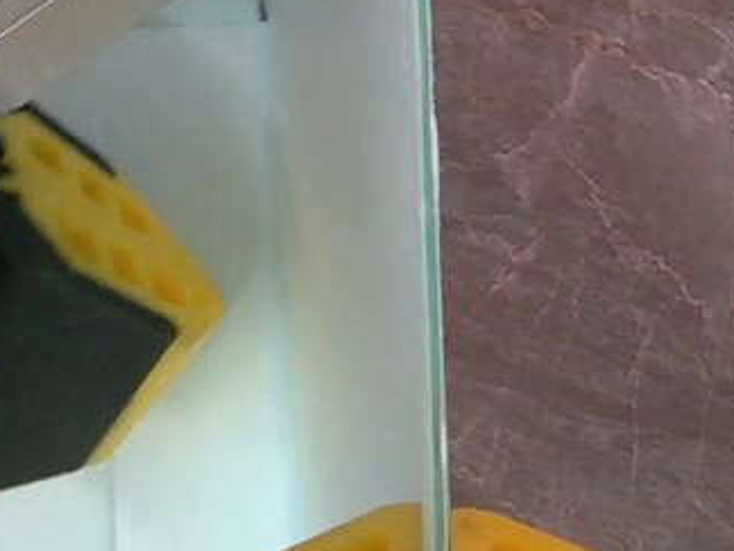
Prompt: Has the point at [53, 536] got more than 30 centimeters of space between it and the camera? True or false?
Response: False.

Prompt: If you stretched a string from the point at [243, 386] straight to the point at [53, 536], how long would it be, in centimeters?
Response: It's about 5.0 centimeters.

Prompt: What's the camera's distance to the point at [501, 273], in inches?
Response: I'd estimate 8.5 inches.

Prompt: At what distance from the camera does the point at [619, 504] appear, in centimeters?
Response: That's 21.0 centimeters.

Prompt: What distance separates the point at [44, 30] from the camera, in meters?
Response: Estimated at 0.107 meters.

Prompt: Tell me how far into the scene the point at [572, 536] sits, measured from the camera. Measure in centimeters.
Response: About 20.8 centimeters from the camera.

